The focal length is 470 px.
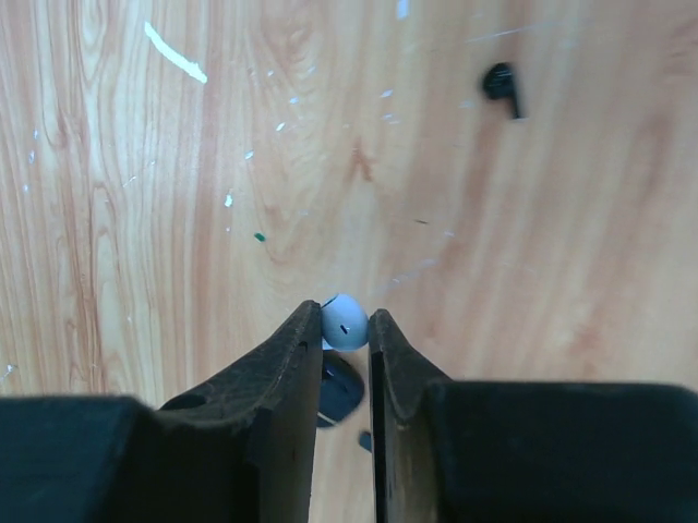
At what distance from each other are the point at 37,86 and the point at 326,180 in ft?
0.459

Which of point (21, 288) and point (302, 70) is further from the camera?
point (21, 288)

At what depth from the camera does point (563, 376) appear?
307 mm

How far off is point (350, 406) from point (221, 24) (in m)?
0.216

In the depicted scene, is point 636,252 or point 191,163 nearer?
point 191,163

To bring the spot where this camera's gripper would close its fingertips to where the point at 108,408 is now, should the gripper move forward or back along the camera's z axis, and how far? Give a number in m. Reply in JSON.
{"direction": "back", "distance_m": 0.115}

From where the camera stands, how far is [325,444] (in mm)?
315

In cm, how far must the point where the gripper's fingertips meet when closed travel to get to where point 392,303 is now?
12.9

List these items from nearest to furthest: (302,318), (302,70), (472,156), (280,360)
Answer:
(280,360) → (302,318) → (302,70) → (472,156)

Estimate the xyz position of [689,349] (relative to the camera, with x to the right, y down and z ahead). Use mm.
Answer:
(230, 59, 306)

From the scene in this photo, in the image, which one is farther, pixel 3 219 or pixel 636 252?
pixel 636 252

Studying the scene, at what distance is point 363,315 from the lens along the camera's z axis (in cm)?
14.5

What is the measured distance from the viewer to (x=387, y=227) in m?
0.257

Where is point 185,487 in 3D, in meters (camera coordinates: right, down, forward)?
(-0.014, 0.020, 0.042)

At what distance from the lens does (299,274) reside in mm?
264

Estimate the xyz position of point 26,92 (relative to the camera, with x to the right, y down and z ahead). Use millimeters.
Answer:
(-149, -78, 218)

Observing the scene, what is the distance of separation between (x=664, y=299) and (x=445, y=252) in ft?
0.493

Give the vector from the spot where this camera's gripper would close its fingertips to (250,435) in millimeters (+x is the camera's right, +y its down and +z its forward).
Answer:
(-10, 2, -99)

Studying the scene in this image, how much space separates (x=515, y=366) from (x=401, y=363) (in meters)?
0.234

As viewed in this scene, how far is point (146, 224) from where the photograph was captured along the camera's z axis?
247mm

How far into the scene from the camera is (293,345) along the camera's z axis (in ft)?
0.352

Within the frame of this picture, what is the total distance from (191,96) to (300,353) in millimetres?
169

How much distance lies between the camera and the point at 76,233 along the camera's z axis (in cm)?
24.6

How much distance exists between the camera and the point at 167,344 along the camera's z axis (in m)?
0.276

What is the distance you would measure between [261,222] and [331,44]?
96 mm

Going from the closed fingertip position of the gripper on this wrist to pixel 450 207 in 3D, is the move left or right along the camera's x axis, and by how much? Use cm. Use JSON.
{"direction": "right", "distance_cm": 5.7}

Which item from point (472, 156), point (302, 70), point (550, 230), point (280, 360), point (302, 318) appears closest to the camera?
point (280, 360)
